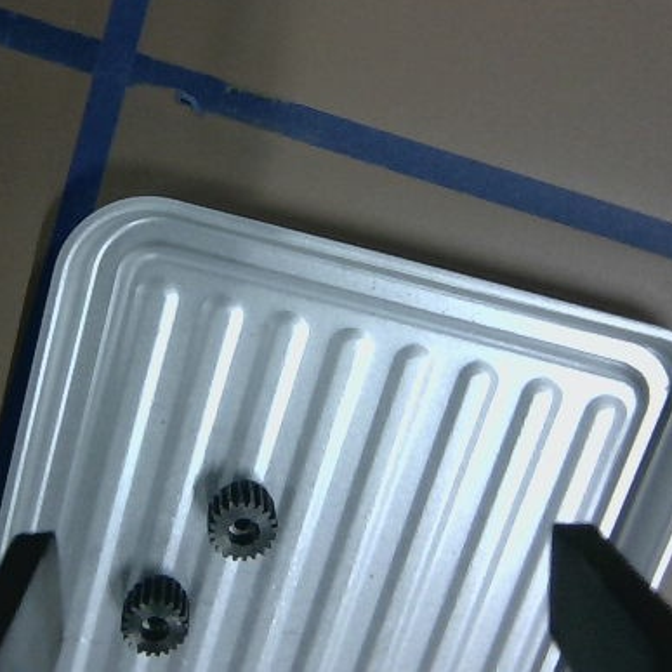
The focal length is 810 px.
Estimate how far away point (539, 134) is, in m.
0.230
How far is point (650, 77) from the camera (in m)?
0.225
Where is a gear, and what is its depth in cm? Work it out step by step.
Position in the image: (242, 507)
Edge pixels: (243, 480), (243, 558)
Apparent size = 558 − 480 = 78 px
Real size ≈ 2.3 cm
Distance from the camera = focal length × real size / apparent size = 810 × 2.3 / 78 = 23.9 cm
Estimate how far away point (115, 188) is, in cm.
23.7
